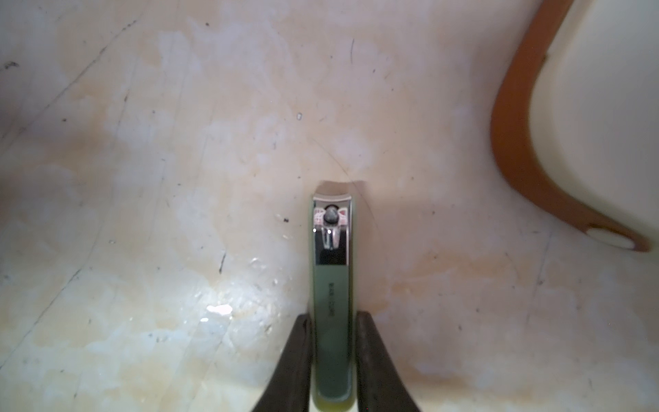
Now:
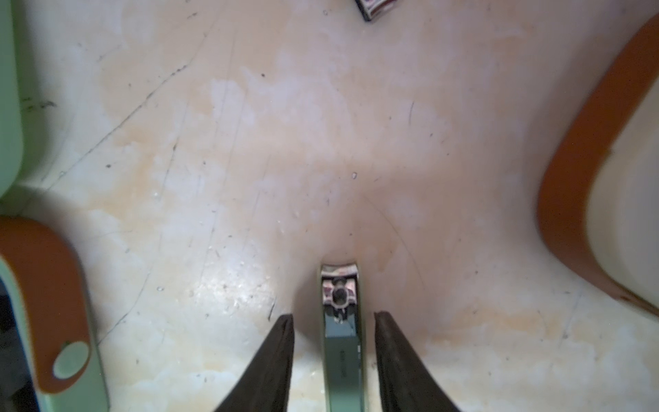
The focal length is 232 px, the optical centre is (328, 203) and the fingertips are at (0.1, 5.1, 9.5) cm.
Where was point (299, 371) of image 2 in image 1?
[253, 328]
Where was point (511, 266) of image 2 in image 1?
[471, 205]
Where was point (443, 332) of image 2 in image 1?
[404, 281]
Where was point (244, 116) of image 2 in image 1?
[190, 64]
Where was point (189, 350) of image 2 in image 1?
[141, 307]
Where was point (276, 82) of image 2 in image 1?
[220, 30]
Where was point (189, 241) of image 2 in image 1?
[140, 191]
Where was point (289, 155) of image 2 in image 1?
[234, 99]
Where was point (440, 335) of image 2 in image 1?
[401, 284]
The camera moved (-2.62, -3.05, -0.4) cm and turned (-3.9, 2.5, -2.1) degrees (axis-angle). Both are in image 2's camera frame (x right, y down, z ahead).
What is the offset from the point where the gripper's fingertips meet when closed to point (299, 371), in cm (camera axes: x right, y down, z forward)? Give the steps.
Match in image 1: (253, 328)
Lens distortion: small
With the camera's turn undone = (253, 328) rotated by (3.9, -2.5, 2.1) degrees = (240, 307)
Parallax in y = 307 - 371 = -64 px
Pixels from centre = 307 - 203 = 104 px
Depth = (focal length * move down - pixels from centre * move ahead) / parallax = (232 * (-3.05) - 104 * (-0.4)) / (-64) = (-707.6 - (-41.6)) / (-64) = -666 / (-64) = 10.4 cm
Right of the camera: about -1.3 cm
Down from the camera: about 7.0 cm
Offset = (right, down, depth) - fingertips = (-1.3, 7.0, 10.4) - (0.1, 5.1, 9.5) = (-1.4, 1.9, 0.9) cm
Would closing now pinch that exact spot? no
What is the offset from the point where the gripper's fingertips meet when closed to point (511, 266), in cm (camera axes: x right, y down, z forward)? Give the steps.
Match in image 1: (471, 205)
Lens distortion: small
With the camera's turn undone = (471, 205) rotated by (3.9, -2.5, 2.1) degrees = (458, 194)
Parallax in y = 194 - 266 = -72 px
Pixels from centre = 194 - 203 = -9 px
Depth = (focal length * move down - pixels from centre * move ahead) / parallax = (232 * (-3.05) - (-9) * (-0.4)) / (-72) = (-707.6 - 3.6) / (-72) = -711.2 / (-72) = 9.9 cm
Right of the camera: about 7.8 cm
Down from the camera: about 2.5 cm
Offset = (right, down, depth) - fingertips = (7.8, 2.5, 9.9) - (0.1, 5.1, 9.5) = (7.7, -2.6, 0.4) cm
Would closing now pinch that exact spot? no
